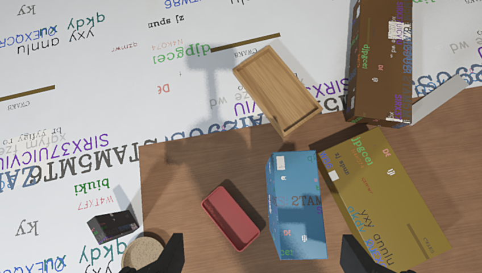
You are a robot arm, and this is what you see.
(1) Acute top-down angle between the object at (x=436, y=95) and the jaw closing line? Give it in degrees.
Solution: 34
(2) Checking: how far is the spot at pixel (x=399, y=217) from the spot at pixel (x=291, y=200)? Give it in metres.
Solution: 0.176
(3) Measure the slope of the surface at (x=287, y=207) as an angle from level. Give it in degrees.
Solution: 0
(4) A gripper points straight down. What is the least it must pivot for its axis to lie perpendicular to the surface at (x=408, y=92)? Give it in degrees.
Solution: 0
